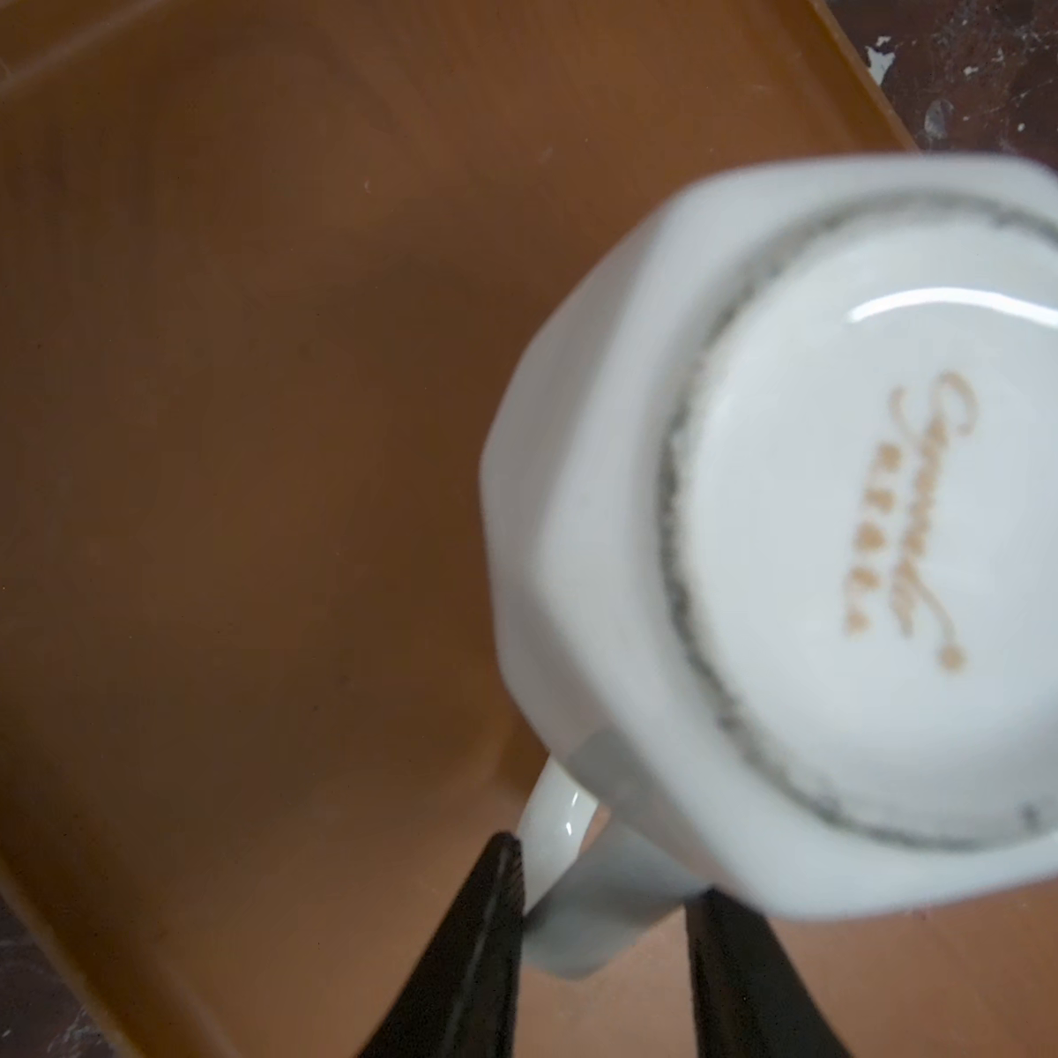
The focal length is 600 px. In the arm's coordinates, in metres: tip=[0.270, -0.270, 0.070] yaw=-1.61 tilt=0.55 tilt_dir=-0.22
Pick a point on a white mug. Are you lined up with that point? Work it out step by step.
White mug: pixel (864, 468)
Where the gripper would land: (600, 870)
Offset right in the image ≈ 0.016 m
Offset up in the image ≈ 0.052 m
Image right, in the arm's axes = (cos(yaw), sin(yaw)) = (cos(-1.61), sin(-1.61)) = (-0.039, -0.999)
Image up, in the arm's axes = (-sin(yaw), cos(yaw)) = (0.999, -0.039)
Move = offset right × image right + offset up × image up = 0.016 × (-0.039, -0.999) + 0.052 × (0.999, -0.039) = (0.051, -0.018) m
Target = tip + move = (0.270, -0.270) + (0.051, -0.018) = (0.321, -0.288) m
Length of the move = √(0.051² + (-0.018)²) = 0.054 m
Lined up (within 0.02 m)? 0.054 ≥ 0.02, so no
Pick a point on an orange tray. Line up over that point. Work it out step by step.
Orange tray: pixel (170, 255)
Where the gripper would land: (600, 870)
Offset right in the image ≈ -0.099 m
Offset up in the image ≈ 0.117 m
Image right, in the arm's axes = (cos(yaw), sin(yaw)) = (cos(-1.61), sin(-1.61)) = (-0.039, -0.999)
Image up, in the arm's axes = (-sin(yaw), cos(yaw)) = (0.999, -0.039)
Move = offset right × image right + offset up × image up = -0.099 × (-0.039, -0.999) + 0.117 × (0.999, -0.039) = (0.121, 0.094) m
Target = tip + move = (0.270, -0.270) + (0.121, 0.094) = (0.391, -0.176) m
Length of the move = √(0.121² + 0.094²) = 0.153 m
Lined up to begin with (within 0.02 m)? 0.153 ≥ 0.02, so no
